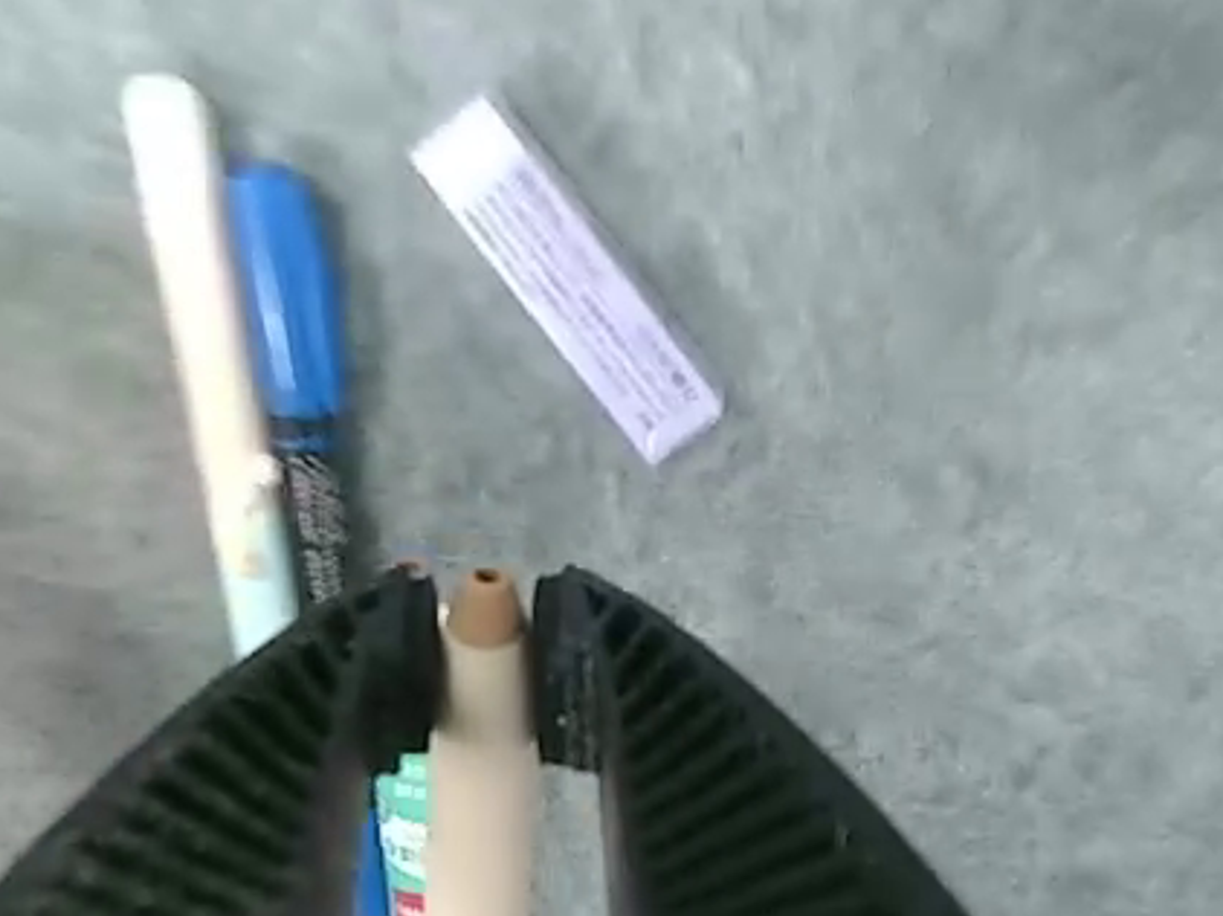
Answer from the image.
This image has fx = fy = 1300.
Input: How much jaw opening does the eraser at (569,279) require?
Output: 0.6 in.
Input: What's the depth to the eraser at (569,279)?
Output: 7.7 in.
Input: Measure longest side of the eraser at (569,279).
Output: 2.4 in.
